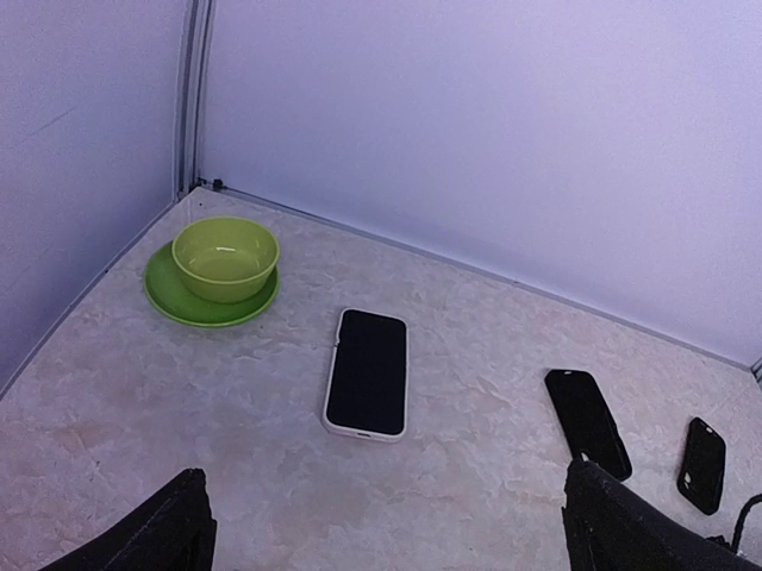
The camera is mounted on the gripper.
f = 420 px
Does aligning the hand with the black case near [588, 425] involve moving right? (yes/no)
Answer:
yes
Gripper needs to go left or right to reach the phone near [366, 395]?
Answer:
left
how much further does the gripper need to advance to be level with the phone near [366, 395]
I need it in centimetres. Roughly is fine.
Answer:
roughly 23 centimetres
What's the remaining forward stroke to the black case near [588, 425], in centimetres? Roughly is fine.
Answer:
roughly 24 centimetres
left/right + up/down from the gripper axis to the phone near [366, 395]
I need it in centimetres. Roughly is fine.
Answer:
left by 2 centimetres, down by 17 centimetres
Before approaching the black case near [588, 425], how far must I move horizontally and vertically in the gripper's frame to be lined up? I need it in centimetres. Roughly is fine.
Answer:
right by 23 centimetres, down by 24 centimetres
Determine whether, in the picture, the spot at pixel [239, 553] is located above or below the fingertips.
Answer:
below
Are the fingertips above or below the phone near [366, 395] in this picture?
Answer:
below
